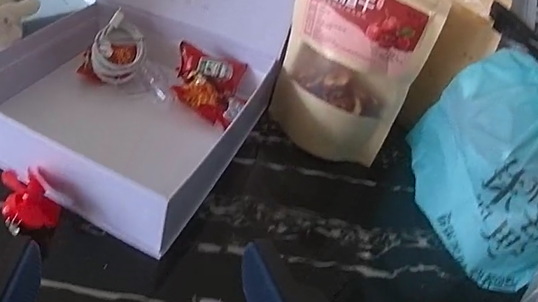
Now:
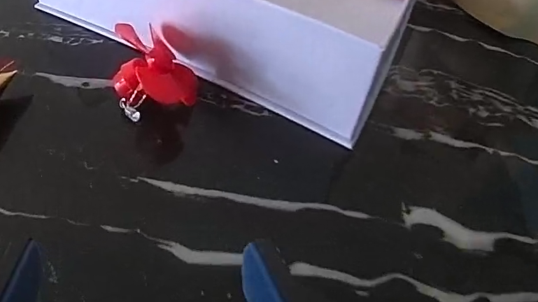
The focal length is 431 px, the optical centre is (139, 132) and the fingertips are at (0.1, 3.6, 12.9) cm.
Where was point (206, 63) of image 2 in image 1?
[65, 196]
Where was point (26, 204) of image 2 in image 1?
out of view
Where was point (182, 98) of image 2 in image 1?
[46, 222]
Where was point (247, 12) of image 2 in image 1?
[88, 168]
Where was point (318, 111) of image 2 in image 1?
[135, 235]
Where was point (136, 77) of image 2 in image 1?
[14, 208]
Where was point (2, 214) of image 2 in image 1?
out of view
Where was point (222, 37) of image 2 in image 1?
[74, 181]
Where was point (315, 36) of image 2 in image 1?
[127, 191]
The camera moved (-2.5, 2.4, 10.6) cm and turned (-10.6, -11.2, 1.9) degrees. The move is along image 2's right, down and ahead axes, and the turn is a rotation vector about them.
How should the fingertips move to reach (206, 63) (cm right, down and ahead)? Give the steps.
Match in image 1: (65, 196)
Lens distortion: small
Corrected for the turn = (65, 196) rotated by (10.6, 11.2, -1.9) degrees = (151, 116)
Parallax in x = 151 − 206 = -55 px
Pixels from centre = 151 − 139 = 12 px
Depth = (focal length × move right − pixels from centre × move ahead) ÷ parallax = (431 × (-2.5) − 12 × 10.6) ÷ (-55) = (-1077.5 − 127.2) ÷ (-55) = -1204.7 ÷ (-55) = 21.9 cm
Right of the camera = (x − centre x) × depth ÷ focal length = (206 − 139) × 21.9 ÷ 431 = 3.4 cm
Down from the camera = (y − centre y) × depth ÷ focal length = (63 − 132) × 21.9 ÷ 431 = -3.5 cm
From the fingertips = (right, down, depth) − fingertips = (3.4, -3.5, 21.9) − (0.1, 3.6, 12.9) = (3.3, -7.1, 9.0) cm
If I closed now, would that point be between the fingertips? no
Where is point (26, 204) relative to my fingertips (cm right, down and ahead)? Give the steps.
Match in image 1: out of view, so can't triangulate
Estimated depth ≈ 18.5 cm
Right of the camera ≈ -5.0 cm
Down from the camera ≈ 3.2 cm
From the fingertips = (right, down, depth) − fingertips = (-5.0, 3.2, 18.5) − (0.1, 3.6, 12.9) = (-5.1, -0.4, 5.6) cm
If I closed now, would that point be between the fingertips? no
